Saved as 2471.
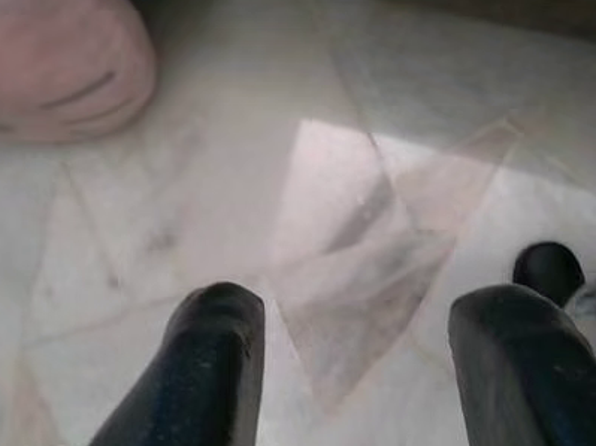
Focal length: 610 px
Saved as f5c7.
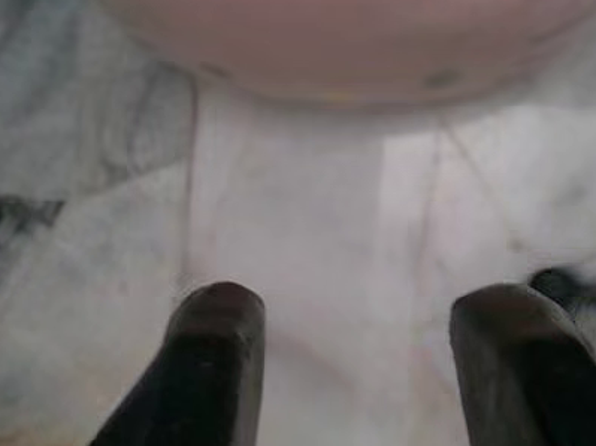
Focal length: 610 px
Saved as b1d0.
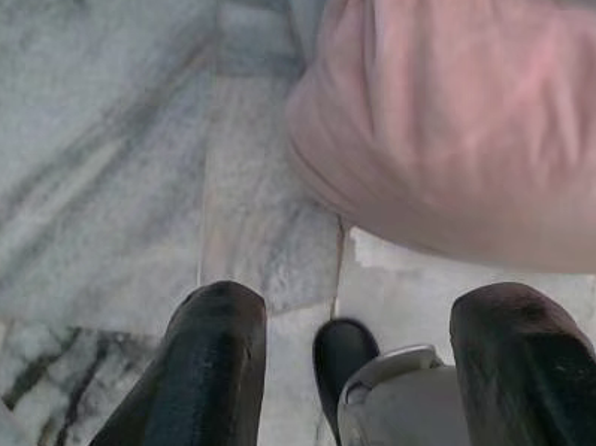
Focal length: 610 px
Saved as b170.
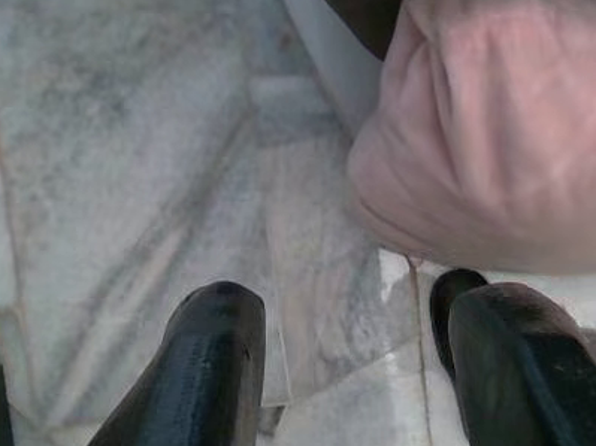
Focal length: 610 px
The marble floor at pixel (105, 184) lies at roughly 26.5 inches from the camera.
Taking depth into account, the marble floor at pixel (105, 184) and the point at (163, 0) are 8.2 inches apart.
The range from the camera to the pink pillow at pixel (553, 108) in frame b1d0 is 11.9 inches.
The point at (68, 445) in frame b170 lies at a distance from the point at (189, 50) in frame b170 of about 17.9 inches.
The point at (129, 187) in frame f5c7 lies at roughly 27.4 inches from the camera.
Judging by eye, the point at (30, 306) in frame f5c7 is 28.6 inches from the camera.
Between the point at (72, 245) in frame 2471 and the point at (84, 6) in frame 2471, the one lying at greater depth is the point at (72, 245) in frame 2471.
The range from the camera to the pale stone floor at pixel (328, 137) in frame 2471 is 25.2 inches.
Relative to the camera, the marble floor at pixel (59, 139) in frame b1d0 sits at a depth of 25.7 inches.
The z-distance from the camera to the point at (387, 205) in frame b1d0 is 15.3 inches.
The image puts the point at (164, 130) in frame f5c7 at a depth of 27.0 inches.
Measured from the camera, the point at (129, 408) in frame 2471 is 2.5 inches away.
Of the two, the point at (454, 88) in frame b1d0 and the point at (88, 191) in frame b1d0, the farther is the point at (88, 191) in frame b1d0.
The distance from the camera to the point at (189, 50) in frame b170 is 26.4 inches.
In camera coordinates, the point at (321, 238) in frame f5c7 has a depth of 25.3 inches.
